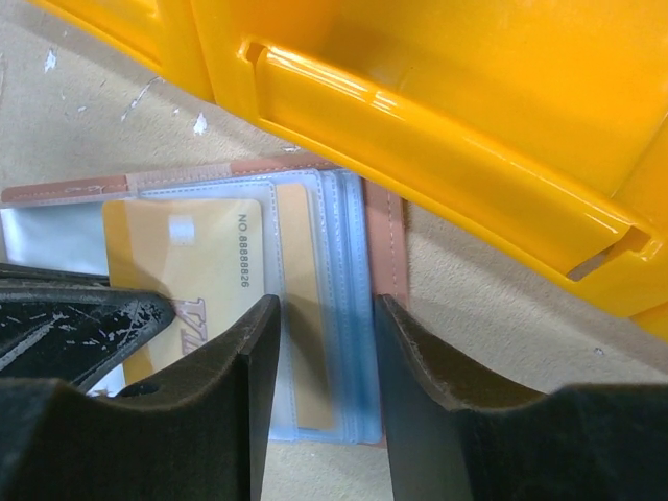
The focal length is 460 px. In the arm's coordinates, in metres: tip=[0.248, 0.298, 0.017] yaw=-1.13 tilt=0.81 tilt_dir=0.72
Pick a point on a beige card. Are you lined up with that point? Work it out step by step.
Beige card: pixel (300, 273)
Where the gripper would land, going straight down: (329, 302)
Offset right in the picture ≈ -0.010 m
Offset up in the picture ≈ 0.009 m
Picture right, in the arm's axes = (cos(yaw), sin(yaw)) = (cos(-1.13), sin(-1.13)) = (0.427, -0.904)
Picture up, in the arm's axes = (-sin(yaw), cos(yaw)) = (0.904, 0.427)
Move = offset right × picture right + offset up × picture up = -0.010 × (0.427, -0.904) + 0.009 × (0.904, 0.427) = (0.004, 0.013) m
Target = tip + move = (0.248, 0.298) + (0.004, 0.013) = (0.252, 0.311) m
Distance to move = √(0.004² + 0.013²) = 0.014 m
Lined up (within 0.02 m)? 0.014 < 0.02, so yes
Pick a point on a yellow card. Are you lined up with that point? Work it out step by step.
Yellow card: pixel (184, 244)
Where the gripper would land, going straight down: (329, 302)
Offset right in the picture ≈ -0.052 m
Offset up in the picture ≈ 0.019 m
Picture right, in the arm's axes = (cos(yaw), sin(yaw)) = (cos(-1.13), sin(-1.13)) = (0.427, -0.904)
Picture up, in the arm's axes = (-sin(yaw), cos(yaw)) = (0.904, 0.427)
Move = offset right × picture right + offset up × picture up = -0.052 × (0.427, -0.904) + 0.019 × (0.904, 0.427) = (-0.005, 0.055) m
Target = tip + move = (0.248, 0.298) + (-0.005, 0.055) = (0.243, 0.353) m
Distance to move = √((-0.005)² + 0.055²) = 0.055 m
Lined up (within 0.02 m)? 0.055 ≥ 0.02, so no
